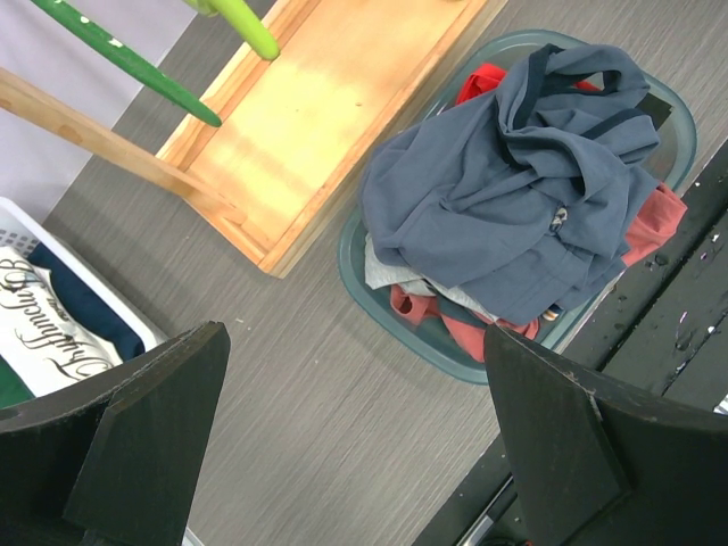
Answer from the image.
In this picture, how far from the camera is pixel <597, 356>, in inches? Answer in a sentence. The camera is separated from pixel <597, 356> by 19.5 inches.
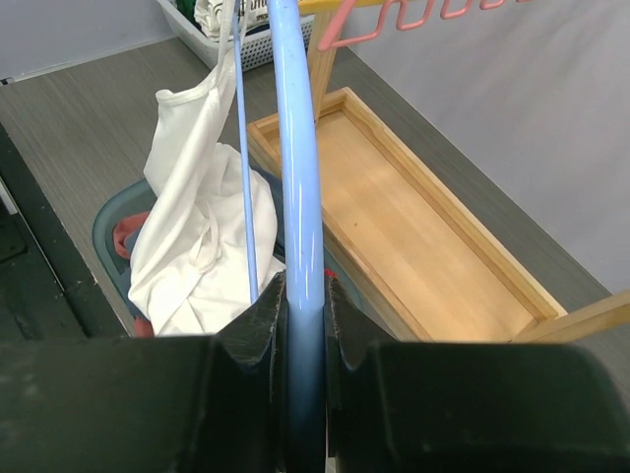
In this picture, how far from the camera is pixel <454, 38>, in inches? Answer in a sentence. The camera is separated from pixel <454, 38> by 27.6 inches.
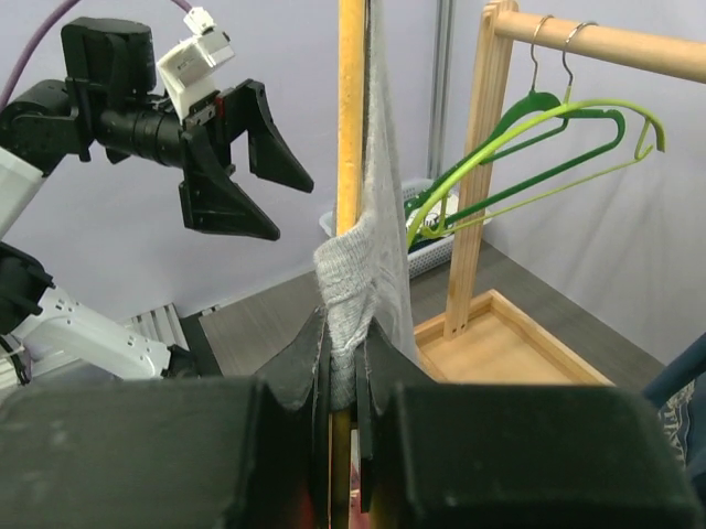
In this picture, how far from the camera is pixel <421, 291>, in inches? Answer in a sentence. The camera is separated from pixel <421, 291> by 38.1 inches.
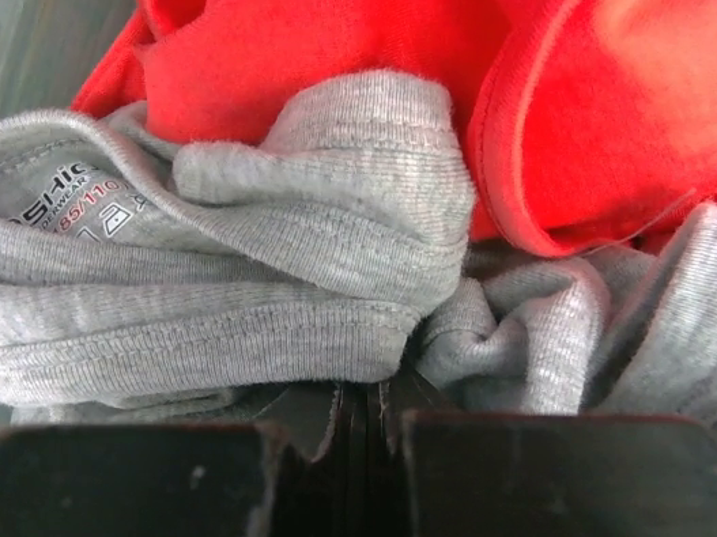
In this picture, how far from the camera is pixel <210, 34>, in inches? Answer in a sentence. The camera is separated from pixel <210, 34> by 4.2 inches.
